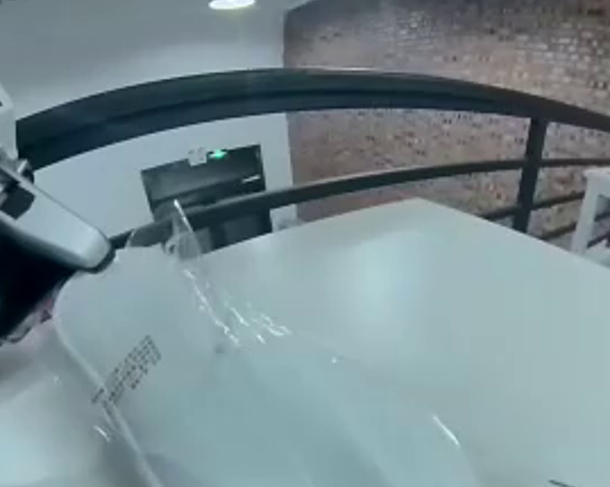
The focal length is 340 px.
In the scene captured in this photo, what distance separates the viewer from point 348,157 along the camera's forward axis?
15.917 ft

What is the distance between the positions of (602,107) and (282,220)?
5328 millimetres

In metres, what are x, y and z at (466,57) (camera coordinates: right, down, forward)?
(1.282, -1.763, 2.895)

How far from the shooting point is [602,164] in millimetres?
1413

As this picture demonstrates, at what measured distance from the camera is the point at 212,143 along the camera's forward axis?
562.5 cm

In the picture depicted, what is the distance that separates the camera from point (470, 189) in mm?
3133

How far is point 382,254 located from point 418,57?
3.67 m

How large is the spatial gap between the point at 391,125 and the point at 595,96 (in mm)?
2262

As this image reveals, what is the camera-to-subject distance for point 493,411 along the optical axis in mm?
167

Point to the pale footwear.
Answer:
(250, 445)

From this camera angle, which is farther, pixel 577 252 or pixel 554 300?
pixel 577 252

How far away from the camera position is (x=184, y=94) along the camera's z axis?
0.56 meters

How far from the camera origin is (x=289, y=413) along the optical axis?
0.20 metres

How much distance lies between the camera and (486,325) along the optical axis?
24.9cm

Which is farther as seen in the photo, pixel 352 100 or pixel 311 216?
pixel 311 216

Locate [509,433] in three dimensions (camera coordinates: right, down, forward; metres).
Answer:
(0.111, 0.105, 0.148)

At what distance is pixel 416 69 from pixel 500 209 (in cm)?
288.7
